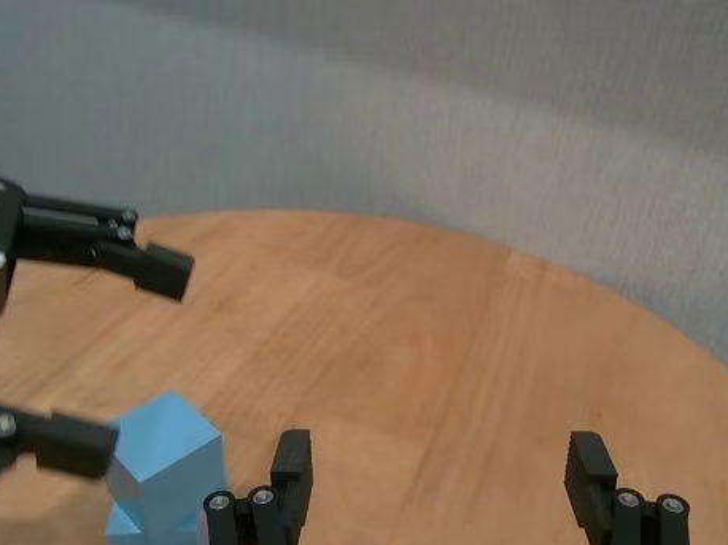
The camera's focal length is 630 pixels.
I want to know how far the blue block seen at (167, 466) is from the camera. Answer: 194 millimetres
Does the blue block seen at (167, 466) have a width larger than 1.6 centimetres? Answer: yes
